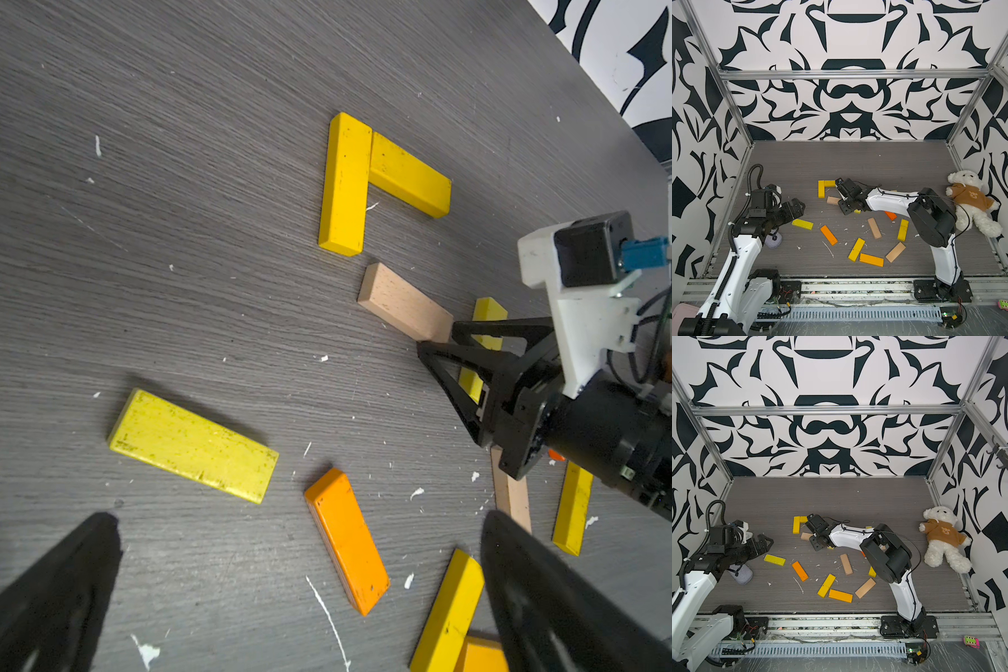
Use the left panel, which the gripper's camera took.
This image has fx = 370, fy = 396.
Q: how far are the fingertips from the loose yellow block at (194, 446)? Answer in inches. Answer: ~4.4 inches
